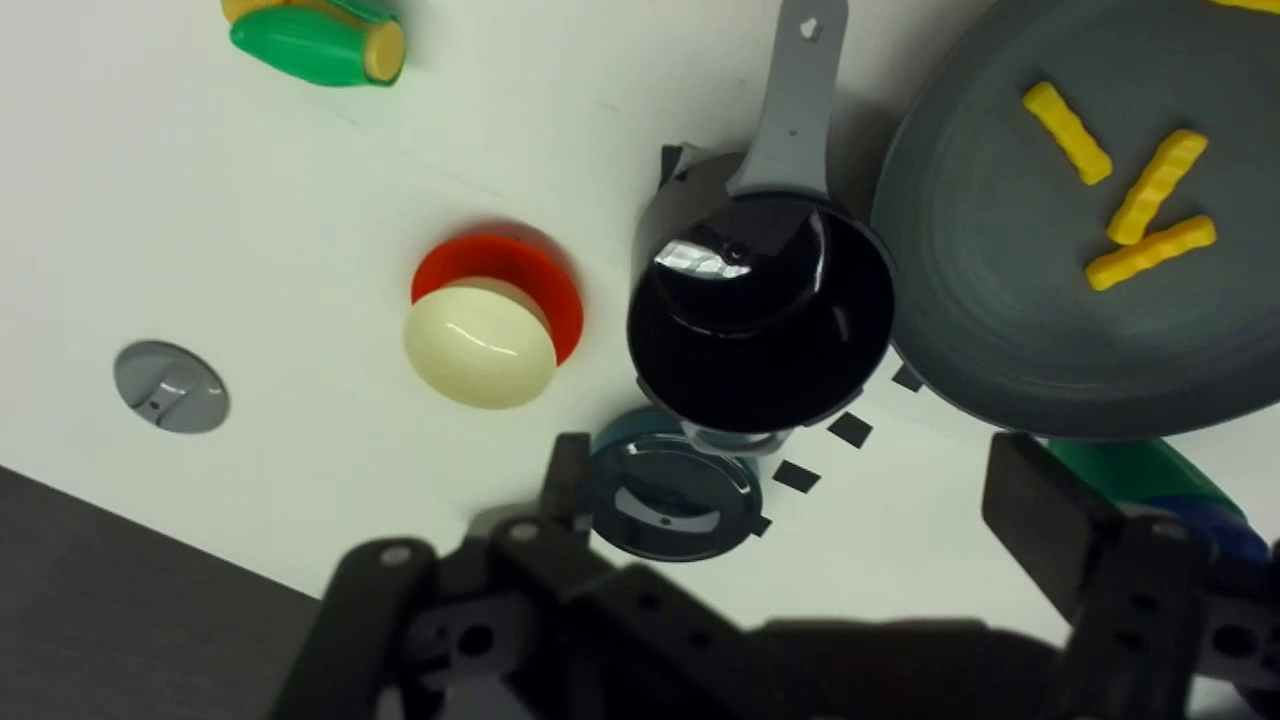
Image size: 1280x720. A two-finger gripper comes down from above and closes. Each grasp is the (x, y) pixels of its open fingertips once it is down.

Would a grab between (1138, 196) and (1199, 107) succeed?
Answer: No

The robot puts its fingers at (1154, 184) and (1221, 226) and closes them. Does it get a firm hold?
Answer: No

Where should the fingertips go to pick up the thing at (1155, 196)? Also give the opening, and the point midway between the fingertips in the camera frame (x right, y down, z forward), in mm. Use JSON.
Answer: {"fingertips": [[1089, 208], [1233, 217]], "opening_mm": 64, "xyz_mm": [239, -69, 340]}

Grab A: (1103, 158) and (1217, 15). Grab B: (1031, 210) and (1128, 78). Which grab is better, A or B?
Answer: B

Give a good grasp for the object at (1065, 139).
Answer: [[1029, 157], [1099, 102]]

